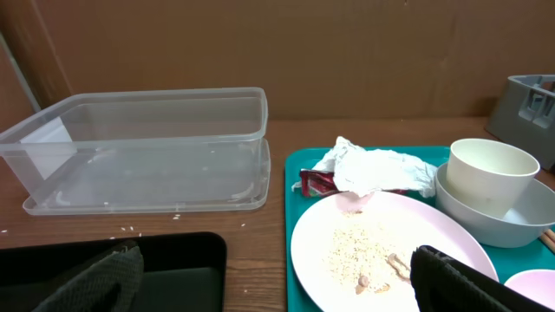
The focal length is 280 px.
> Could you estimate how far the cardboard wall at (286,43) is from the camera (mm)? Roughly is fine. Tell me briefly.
Maybe 534 mm.
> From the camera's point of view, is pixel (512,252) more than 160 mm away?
yes
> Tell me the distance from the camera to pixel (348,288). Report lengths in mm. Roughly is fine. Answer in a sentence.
I'd estimate 255 mm.
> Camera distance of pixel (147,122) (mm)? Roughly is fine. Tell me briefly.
Roughly 488 mm from the viewpoint.
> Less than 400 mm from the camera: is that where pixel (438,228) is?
yes
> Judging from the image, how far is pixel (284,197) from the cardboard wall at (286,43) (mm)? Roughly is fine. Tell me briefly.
~307 mm
